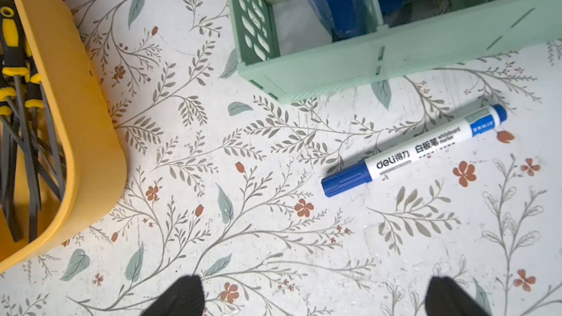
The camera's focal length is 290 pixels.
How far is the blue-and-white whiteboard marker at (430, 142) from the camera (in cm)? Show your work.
True span ≈ 14.8 cm
Edge pixels: (323, 190), (505, 110)
Span in the image = √((505 − 323)² + (190 − 110)²) = 199 px
Depth = focal length × true span ÷ span in the image = 290 × 14.8 ÷ 199 = 21.6 cm
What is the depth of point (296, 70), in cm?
18.1
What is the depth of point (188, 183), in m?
0.265
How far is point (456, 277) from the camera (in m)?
0.223
